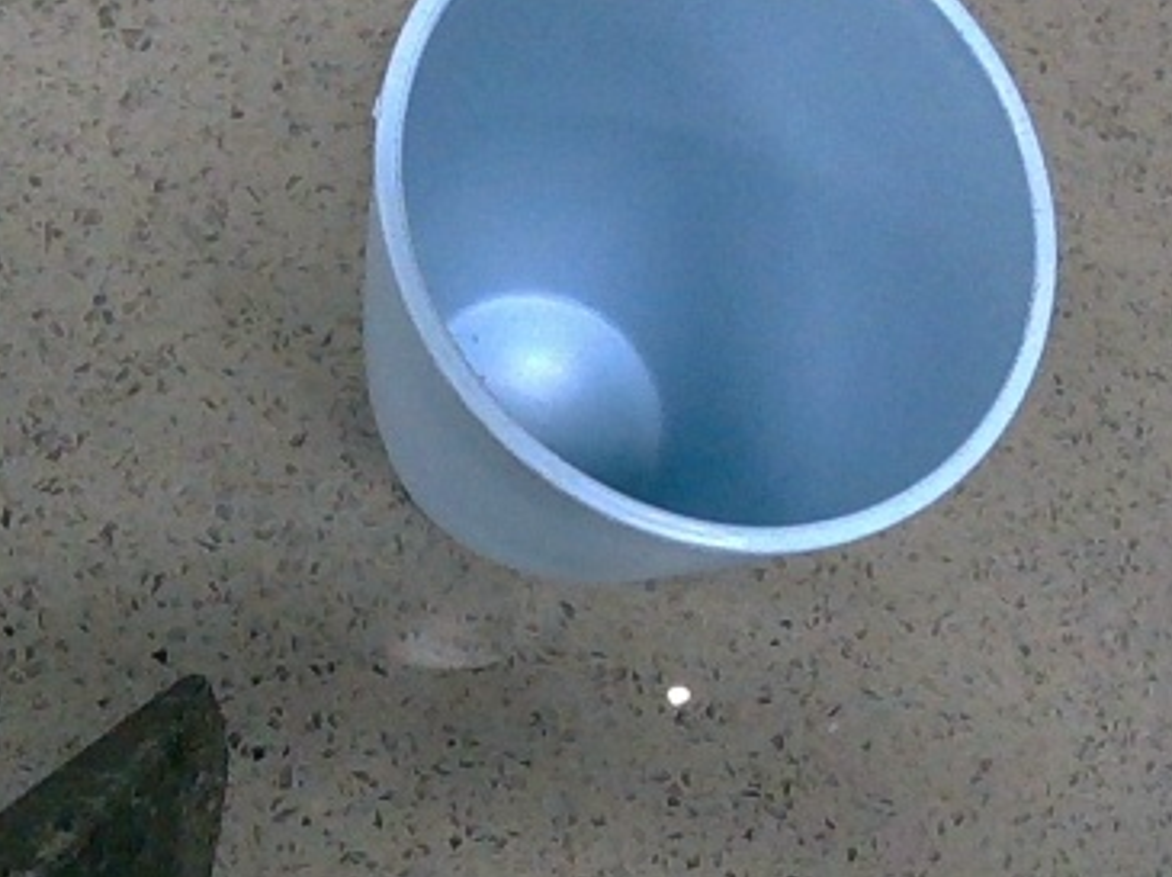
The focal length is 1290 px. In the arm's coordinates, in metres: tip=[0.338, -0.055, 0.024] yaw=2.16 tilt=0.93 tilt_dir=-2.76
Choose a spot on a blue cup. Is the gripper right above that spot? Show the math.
Blue cup: at (714, 245)
Going straight down, the gripper lands at: (470, 870)
Gap right in the image ≈ 0.024 m
Gap up in the image ≈ 0.095 m
Image right, in the arm's axes = (cos(yaw), sin(yaw)) = (cos(2.16), sin(2.16)) = (-0.556, 0.831)
Image up, in the arm's axes = (-sin(yaw), cos(yaw)) = (-0.831, -0.556)
Move = gap right × image right + gap up × image up = 0.024 × (-0.556, 0.831) + 0.095 × (-0.831, -0.556) = (-0.092, -0.033) m
Target = tip + move = (0.338, -0.055) + (-0.092, -0.033) = (0.246, -0.088) m
Distance to move = √((-0.092)² + (-0.033)²) = 0.098 m
Lined up (within 0.02 m)? 0.098 ≥ 0.02, so no
